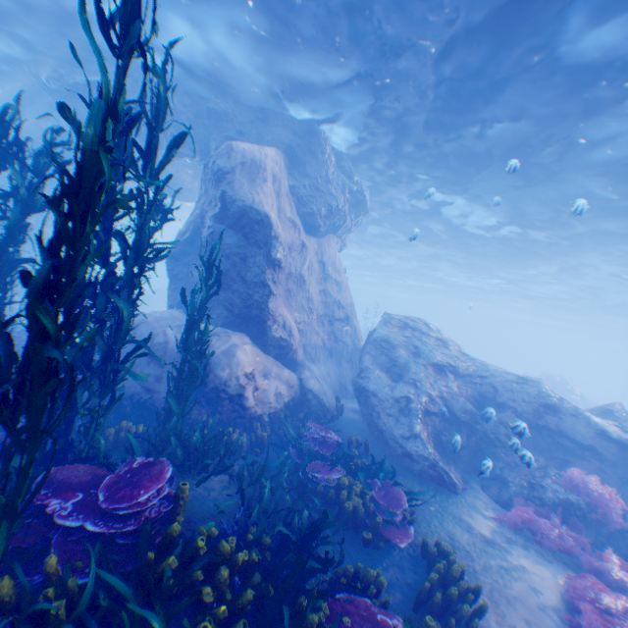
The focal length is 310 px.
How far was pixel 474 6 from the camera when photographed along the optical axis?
24.8 feet

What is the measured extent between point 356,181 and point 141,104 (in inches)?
488

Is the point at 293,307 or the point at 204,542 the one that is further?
the point at 293,307

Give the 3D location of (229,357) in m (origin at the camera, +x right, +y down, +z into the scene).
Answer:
(-2.35, 1.21, 8.71)

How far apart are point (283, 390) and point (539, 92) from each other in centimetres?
1201

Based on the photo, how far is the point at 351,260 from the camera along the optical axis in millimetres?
43156

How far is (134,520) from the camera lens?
400 cm

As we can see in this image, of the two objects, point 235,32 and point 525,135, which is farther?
point 525,135

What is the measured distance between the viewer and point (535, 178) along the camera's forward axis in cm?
1374

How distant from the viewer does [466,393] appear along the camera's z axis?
1135 cm

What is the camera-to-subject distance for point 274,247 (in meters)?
9.85

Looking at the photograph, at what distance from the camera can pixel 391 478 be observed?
24.2ft

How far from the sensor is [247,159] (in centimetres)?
1109

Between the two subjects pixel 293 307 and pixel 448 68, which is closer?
pixel 448 68

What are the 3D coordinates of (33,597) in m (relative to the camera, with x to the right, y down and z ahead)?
(-3.11, 3.14, 3.48)

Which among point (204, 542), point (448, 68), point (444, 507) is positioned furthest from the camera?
point (448, 68)

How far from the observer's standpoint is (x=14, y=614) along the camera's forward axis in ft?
9.95

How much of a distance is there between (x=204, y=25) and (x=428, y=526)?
15690mm

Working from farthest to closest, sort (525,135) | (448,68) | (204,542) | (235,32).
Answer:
(525,135), (235,32), (448,68), (204,542)

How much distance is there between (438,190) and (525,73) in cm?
825

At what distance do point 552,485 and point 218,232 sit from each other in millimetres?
12179

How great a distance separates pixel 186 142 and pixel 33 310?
14.2 meters

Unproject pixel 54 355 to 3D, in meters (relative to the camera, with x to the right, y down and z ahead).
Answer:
(-2.28, 0.37, 2.76)
